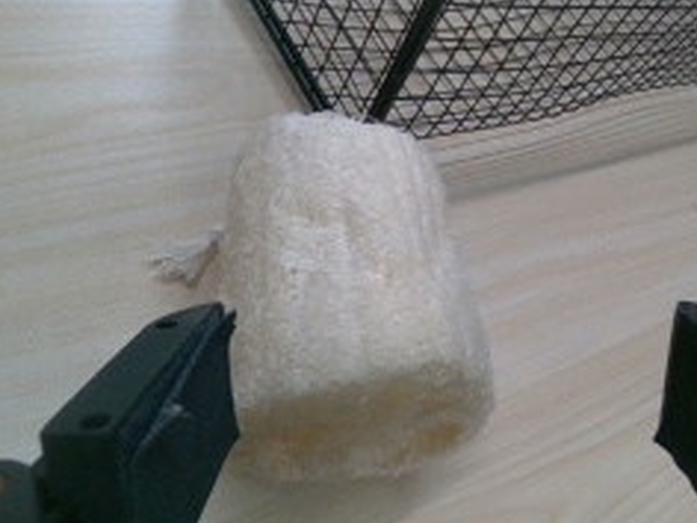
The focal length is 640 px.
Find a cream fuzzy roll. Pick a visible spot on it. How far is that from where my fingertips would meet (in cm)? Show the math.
Where the fingertips would meet: at (441, 344), depth ≈ 11.4 cm
Cream fuzzy roll: at (358, 353), depth ≈ 12.3 cm
Forward = object depth − fingertip depth = 12.3 − 11.4 = 0.9 cm
Right of the fingertips ≈ -1.5 cm
Down from the fingertips ≈ 0.2 cm
Distance = √(forward² + right² + down²) = √(0.9² + (-1.5)² + 0.2²) = 1.8 cm
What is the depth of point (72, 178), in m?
0.188
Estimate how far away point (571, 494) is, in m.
0.202
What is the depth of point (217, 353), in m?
0.092
